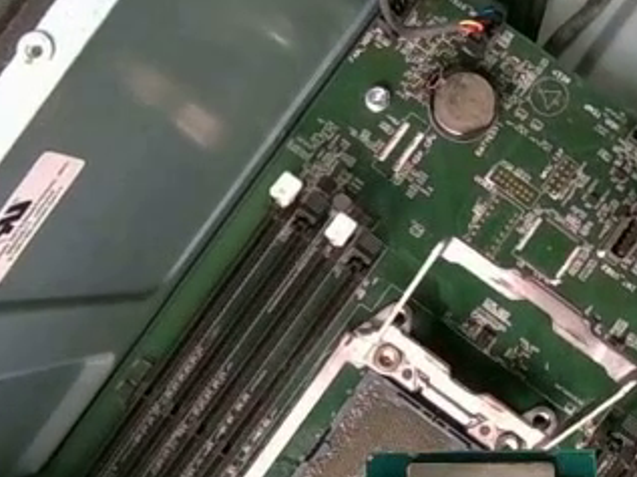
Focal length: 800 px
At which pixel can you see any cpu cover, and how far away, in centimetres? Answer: (541,300), 25 cm
